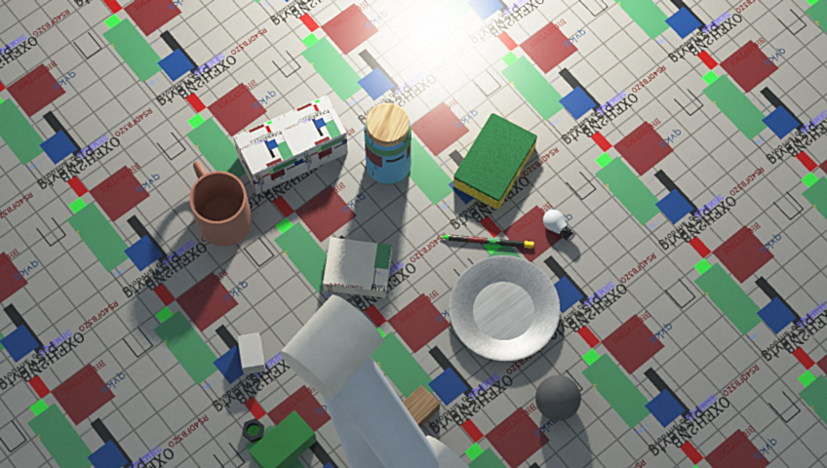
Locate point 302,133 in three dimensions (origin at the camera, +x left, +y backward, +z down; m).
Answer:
(0.148, -2.114, -0.135)

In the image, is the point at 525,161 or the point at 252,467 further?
the point at 525,161

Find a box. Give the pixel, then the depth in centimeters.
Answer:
[292, 144], 210.8 centimeters

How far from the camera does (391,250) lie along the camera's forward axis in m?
2.107

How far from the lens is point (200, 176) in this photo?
6.855 ft

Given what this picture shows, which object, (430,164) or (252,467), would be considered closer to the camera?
(252,467)

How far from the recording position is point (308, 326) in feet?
4.782

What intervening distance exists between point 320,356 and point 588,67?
36.50 inches

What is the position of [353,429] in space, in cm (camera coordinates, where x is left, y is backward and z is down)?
(6.2, -162.1, 20.1)

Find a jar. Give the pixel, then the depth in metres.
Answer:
[387, 143], 2.034 metres

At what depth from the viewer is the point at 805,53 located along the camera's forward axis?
7.345 ft

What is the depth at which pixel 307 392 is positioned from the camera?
81.11 inches

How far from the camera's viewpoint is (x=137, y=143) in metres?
2.183

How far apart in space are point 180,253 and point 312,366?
736 millimetres

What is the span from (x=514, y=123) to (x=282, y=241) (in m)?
0.363

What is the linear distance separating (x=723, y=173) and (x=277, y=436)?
2.332 feet

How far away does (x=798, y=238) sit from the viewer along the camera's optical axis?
84.25 inches

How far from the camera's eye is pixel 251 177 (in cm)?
213.0
